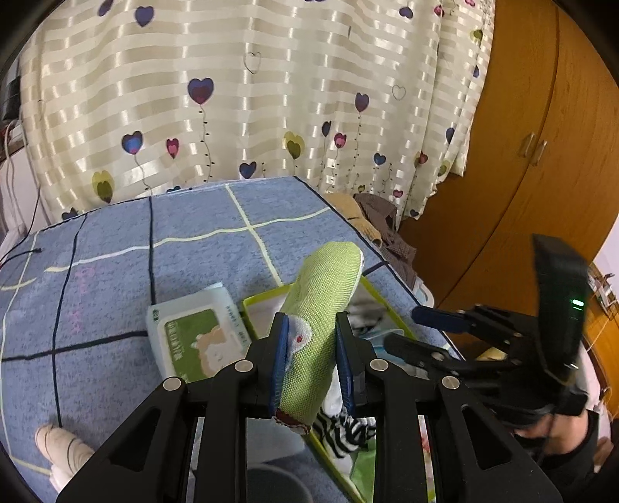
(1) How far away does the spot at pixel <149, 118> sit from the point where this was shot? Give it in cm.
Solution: approximately 33.0 cm
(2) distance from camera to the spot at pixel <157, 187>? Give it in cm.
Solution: approximately 41.9 cm
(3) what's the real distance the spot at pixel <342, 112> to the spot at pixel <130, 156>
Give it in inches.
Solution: approximately 21.8 in
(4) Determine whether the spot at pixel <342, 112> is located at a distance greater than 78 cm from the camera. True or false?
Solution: false
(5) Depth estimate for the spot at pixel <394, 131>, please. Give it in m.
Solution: approximately 0.685 m
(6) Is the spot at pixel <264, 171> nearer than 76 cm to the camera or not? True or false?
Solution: true
